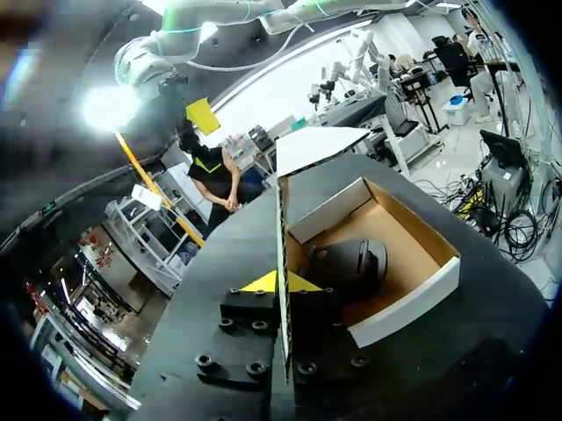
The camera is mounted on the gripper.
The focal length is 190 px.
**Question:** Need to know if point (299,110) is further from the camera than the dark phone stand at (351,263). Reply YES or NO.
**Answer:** YES

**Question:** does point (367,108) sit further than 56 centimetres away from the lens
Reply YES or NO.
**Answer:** YES

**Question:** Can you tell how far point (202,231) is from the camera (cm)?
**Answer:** Close to 371.1 centimetres.

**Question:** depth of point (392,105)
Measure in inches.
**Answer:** Close to 55.3 inches.

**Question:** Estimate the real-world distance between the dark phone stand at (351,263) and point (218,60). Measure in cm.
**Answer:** My estimate is 465.6 centimetres.

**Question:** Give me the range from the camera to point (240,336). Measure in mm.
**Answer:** It's roughly 60 millimetres from the lens.

